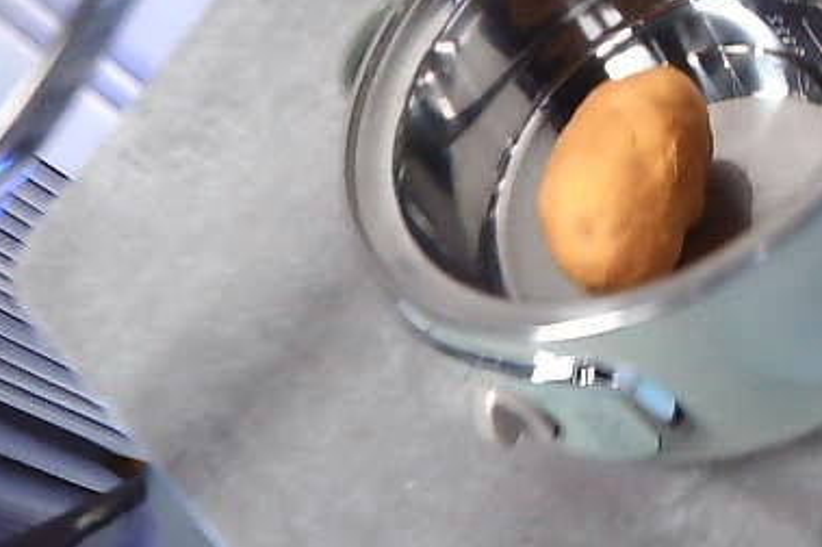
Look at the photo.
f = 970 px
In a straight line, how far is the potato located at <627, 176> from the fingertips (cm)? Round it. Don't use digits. twenty-six centimetres
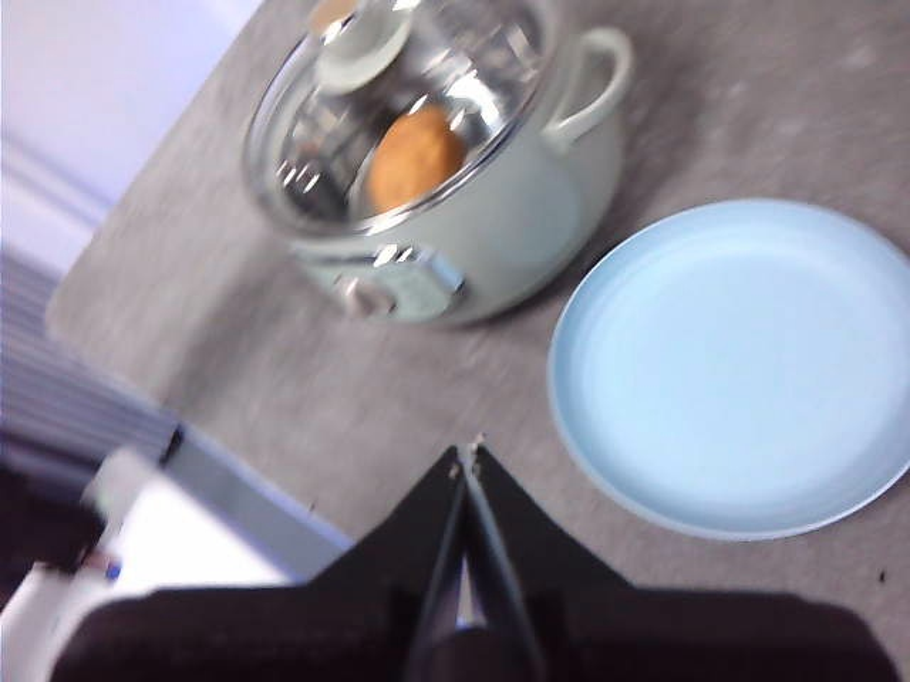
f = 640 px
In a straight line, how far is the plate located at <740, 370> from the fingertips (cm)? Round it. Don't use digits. twenty-eight centimetres
